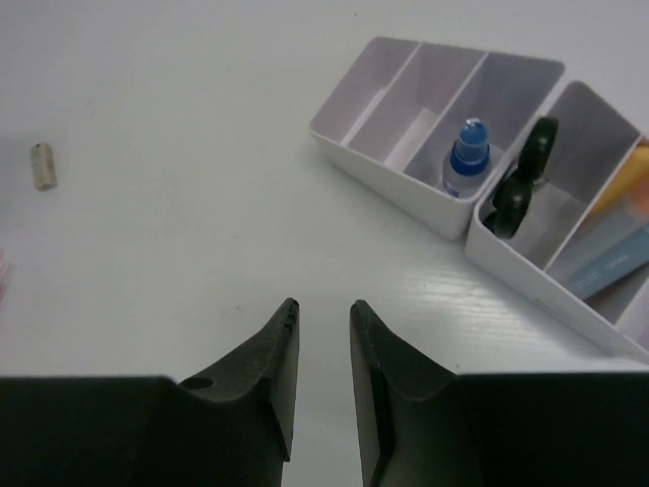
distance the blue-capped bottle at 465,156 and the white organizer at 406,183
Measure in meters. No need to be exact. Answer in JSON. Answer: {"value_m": 0.04}
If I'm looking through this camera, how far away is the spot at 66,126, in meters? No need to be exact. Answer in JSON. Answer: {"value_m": 0.47}
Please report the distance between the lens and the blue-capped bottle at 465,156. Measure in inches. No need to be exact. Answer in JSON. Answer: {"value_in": 9}
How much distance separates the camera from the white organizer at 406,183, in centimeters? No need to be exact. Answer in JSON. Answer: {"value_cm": 25}
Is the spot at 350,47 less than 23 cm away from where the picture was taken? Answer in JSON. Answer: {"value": false}
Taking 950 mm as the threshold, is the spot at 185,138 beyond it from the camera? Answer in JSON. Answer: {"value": false}
